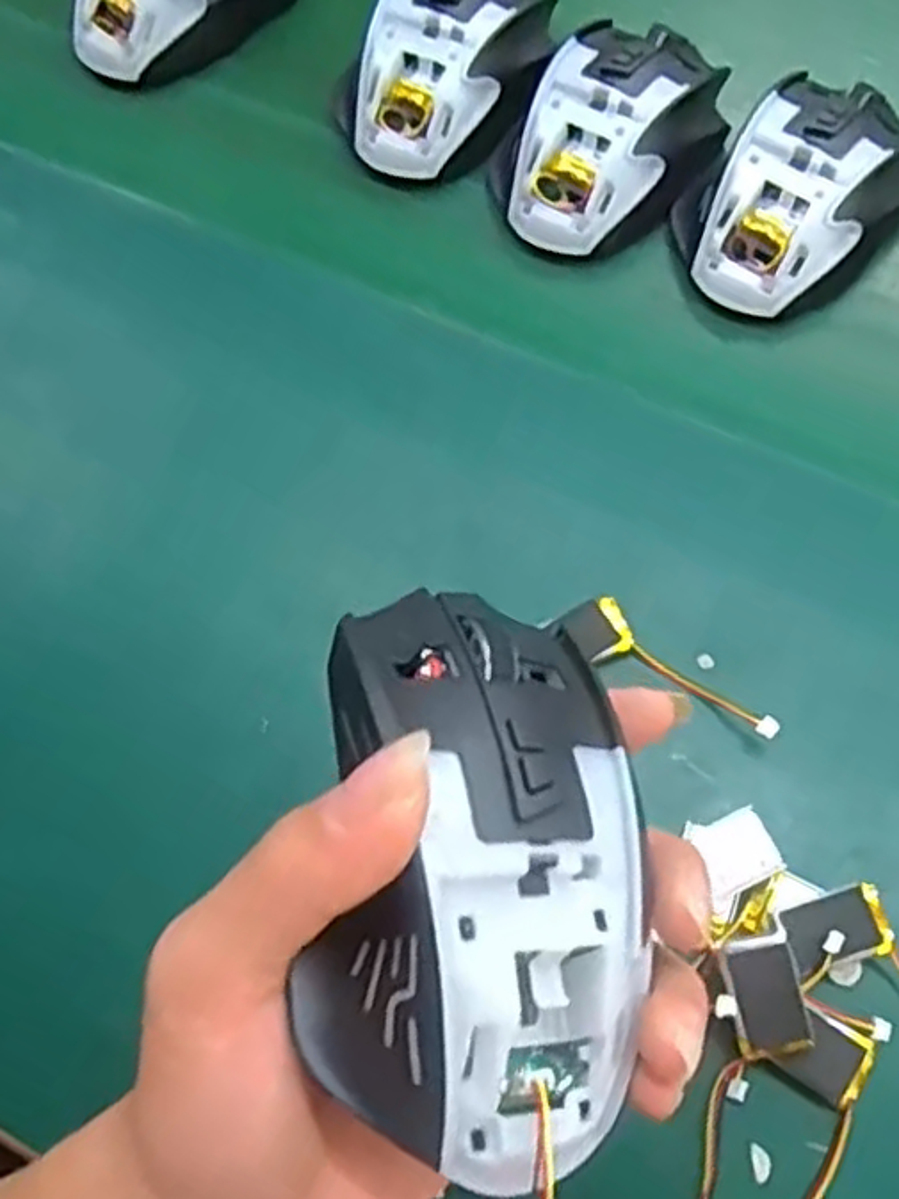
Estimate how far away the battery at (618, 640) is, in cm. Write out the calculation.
Opposite edges: (579, 603), (763, 740)
Physical size ≈ 7.4 cm
Apparent size = √((763 − 579)² + (740 − 603)²) = 229 px
Focal length ≈ 1040 px
Depth = focal length × physical size ÷ apparent size = 1040 × 7.4 ÷ 229 = 33.6 cm
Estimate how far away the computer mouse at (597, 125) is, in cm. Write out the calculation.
Opposite edges: (675, 32), (545, 254)
Physical size ≈ 10.3 cm
Apparent size = √((675 − 545)² + (254 − 32)²) = 257 px
Depth = focal length × physical size ÷ apparent size = 1040 × 10.3 ÷ 257 = 41.7 cm
